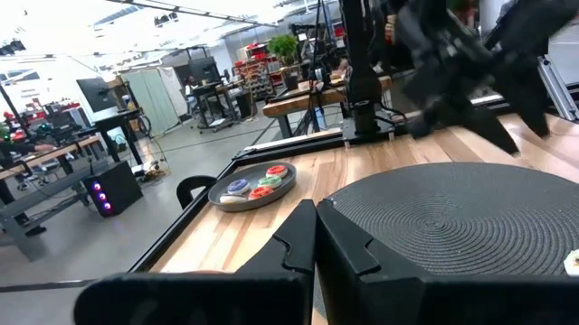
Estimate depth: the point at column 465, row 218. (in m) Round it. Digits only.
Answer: 0.38
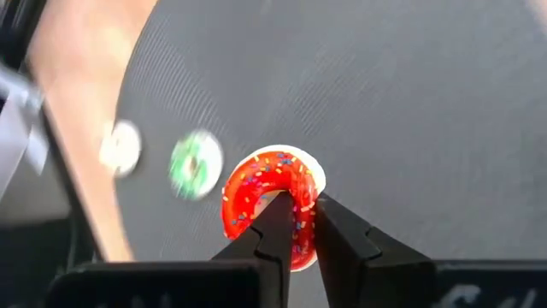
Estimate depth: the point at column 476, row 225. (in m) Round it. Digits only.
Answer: 0.14
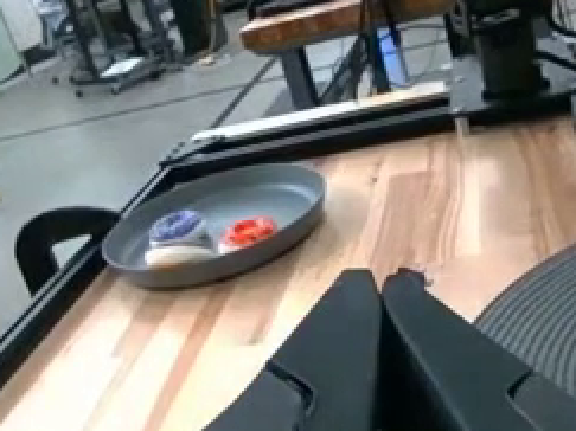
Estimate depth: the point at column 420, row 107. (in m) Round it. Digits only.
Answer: 0.81
